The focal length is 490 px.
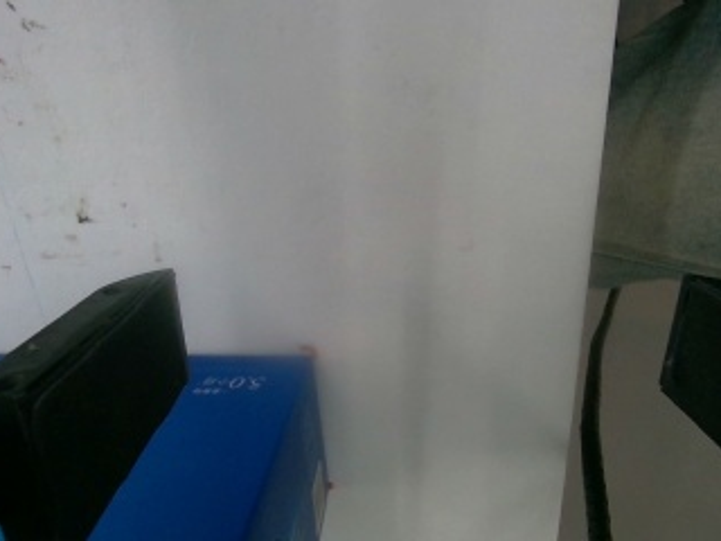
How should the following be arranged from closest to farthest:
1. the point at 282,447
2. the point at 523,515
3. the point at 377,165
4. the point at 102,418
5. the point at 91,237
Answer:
the point at 102,418 → the point at 282,447 → the point at 377,165 → the point at 91,237 → the point at 523,515

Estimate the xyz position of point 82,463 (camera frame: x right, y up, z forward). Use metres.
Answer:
(-0.038, -0.026, 0.067)

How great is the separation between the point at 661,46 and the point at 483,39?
21.7 cm

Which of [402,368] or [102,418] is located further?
[402,368]

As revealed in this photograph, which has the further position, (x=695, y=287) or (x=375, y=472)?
(x=375, y=472)

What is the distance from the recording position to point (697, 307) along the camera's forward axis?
0.269 ft

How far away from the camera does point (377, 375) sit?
269 millimetres

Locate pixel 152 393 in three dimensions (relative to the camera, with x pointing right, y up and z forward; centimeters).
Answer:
(-3.5, -2.1, 8.4)

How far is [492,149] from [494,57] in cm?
3.9

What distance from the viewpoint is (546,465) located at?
278mm

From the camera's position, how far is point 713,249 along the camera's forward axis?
1.079 feet

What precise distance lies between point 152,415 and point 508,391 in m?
0.218

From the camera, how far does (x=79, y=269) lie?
0.265m

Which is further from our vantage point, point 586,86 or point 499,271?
point 499,271

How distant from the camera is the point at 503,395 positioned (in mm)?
265

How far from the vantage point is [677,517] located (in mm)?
1164

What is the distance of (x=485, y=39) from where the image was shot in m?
0.206

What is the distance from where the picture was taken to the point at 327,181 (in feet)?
0.768

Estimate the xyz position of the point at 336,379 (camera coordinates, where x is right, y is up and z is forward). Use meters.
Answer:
(-0.013, -0.061, 0.273)

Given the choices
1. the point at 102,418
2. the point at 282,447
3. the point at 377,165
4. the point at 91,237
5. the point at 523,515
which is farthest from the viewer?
the point at 523,515

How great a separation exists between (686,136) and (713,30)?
0.263 feet

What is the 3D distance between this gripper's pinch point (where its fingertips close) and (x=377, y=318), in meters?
0.145

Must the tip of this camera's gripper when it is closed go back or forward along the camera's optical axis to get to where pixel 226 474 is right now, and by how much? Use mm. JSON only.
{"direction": "forward", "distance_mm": 73}

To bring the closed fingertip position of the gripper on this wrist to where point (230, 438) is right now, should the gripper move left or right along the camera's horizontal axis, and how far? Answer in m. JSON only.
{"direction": "left", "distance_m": 0.067}

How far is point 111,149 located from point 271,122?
0.081m

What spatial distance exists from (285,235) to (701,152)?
272 mm

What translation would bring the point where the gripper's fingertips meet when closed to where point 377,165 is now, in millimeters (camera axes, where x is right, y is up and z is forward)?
(-5, 57, 116)
